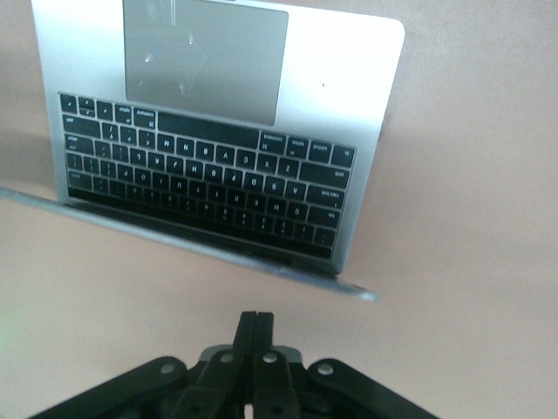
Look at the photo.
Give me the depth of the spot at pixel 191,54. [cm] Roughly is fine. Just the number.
27
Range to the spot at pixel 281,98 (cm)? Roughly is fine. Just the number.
26
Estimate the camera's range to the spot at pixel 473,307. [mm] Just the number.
306
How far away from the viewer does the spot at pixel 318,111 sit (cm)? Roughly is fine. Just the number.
26
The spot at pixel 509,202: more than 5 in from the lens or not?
yep
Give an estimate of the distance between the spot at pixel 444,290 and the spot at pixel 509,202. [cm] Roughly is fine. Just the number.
9
